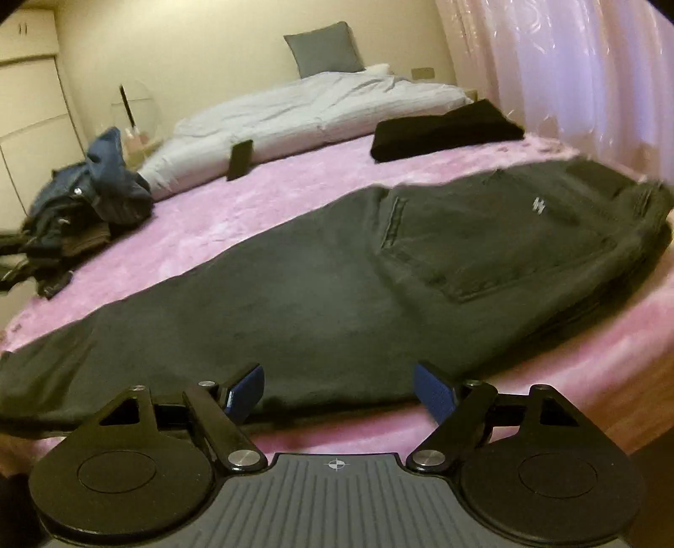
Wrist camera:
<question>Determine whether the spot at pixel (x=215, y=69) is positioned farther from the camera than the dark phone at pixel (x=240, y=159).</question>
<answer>yes</answer>
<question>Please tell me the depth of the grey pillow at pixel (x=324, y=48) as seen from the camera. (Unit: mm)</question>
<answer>1393 mm</answer>
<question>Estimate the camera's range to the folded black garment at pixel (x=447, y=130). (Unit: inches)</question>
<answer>21.1 in</answer>
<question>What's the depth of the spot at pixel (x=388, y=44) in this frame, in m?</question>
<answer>1.424 m</answer>
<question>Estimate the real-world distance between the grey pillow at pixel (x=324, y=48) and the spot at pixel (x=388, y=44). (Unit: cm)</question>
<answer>39.3 cm</answer>
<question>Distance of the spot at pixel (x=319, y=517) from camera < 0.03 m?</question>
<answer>no</answer>
